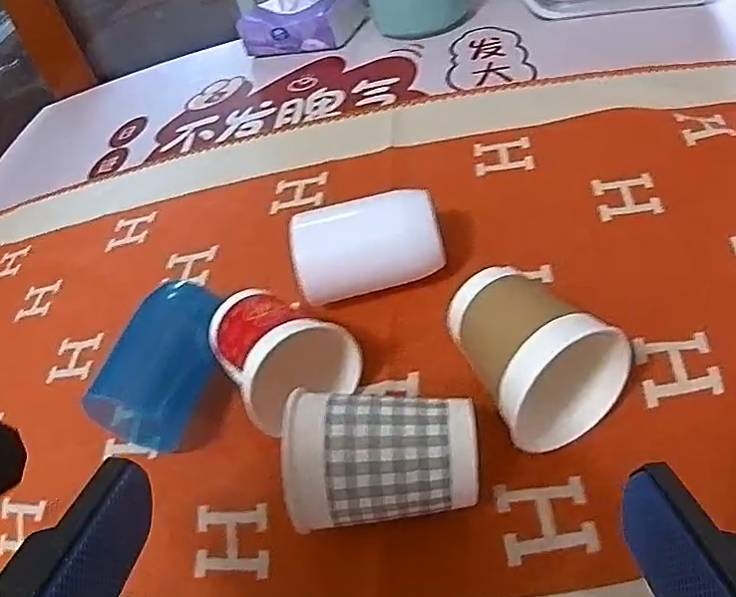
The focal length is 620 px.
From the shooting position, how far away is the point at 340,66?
695 millimetres

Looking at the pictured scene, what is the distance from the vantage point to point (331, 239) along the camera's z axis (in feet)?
1.305

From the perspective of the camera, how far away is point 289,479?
0.276 m

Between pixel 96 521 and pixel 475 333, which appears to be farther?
pixel 475 333

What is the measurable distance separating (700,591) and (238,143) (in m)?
0.622

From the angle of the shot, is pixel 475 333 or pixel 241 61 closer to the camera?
pixel 475 333

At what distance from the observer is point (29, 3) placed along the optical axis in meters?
0.806

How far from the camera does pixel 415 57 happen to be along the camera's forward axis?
661 millimetres

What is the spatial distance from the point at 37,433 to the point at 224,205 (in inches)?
10.48

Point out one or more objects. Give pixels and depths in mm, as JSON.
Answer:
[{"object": "grey checked paper cup", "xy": [379, 459], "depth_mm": 277}, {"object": "blue plastic cup", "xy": [154, 370], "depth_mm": 365}, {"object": "red paper cup", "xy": [278, 355], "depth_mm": 334}, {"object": "brown paper cup", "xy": [534, 355], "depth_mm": 283}, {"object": "white cup", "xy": [366, 245], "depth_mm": 395}]

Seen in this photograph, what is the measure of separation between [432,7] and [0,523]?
0.685 m

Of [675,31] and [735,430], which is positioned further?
[675,31]

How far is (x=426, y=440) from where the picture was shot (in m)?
0.280

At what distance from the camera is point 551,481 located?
306 millimetres

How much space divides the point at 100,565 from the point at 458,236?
0.383m

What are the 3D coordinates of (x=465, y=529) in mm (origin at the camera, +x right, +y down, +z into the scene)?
(51, 122, 302)

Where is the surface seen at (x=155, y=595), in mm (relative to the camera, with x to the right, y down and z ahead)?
(-128, 177, 319)

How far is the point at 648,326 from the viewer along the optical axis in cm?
35.0
